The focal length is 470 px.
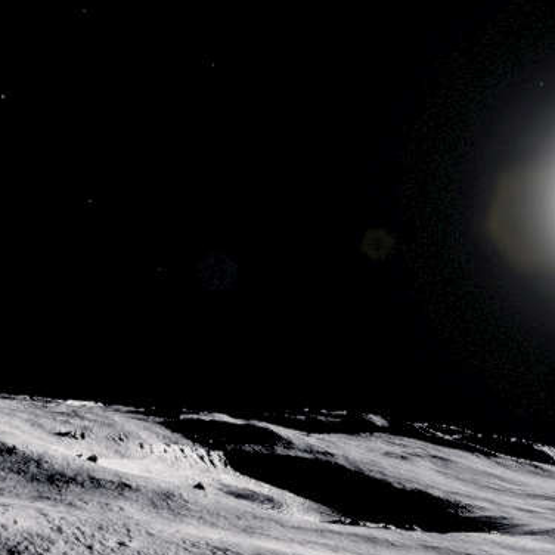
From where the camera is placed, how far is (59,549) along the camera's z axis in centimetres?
3901

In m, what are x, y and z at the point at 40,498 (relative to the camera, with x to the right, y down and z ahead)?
(-36.48, 34.85, 78.35)

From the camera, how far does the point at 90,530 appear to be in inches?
1794

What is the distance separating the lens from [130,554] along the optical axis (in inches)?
1585

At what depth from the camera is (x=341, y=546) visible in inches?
2681

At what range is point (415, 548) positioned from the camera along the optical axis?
7420 cm

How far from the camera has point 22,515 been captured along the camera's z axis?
154 feet

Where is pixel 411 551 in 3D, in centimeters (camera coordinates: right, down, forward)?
(2056, 4150, 7150)

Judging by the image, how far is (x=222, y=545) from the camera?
48176 millimetres

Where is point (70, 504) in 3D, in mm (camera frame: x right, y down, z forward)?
(-30977, 34785, 75884)

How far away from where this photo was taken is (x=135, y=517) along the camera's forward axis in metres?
72.1

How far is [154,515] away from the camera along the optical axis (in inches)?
3000
